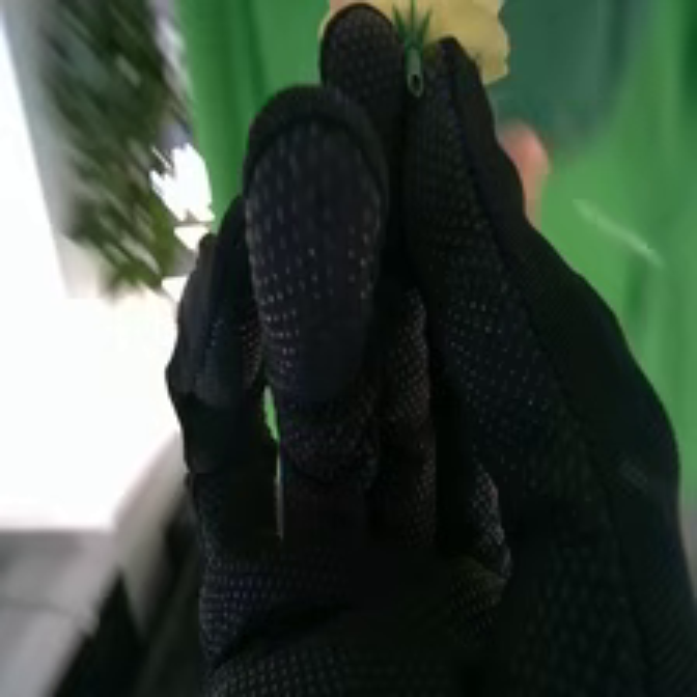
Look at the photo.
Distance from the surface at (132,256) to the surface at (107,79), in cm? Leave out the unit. 65.5
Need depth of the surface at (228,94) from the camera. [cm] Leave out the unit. 124.1
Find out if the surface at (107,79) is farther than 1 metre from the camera Yep.
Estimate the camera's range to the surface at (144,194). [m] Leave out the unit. 2.452
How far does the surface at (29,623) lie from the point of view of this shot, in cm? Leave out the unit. 214.2
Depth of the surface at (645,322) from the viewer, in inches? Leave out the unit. 43.3
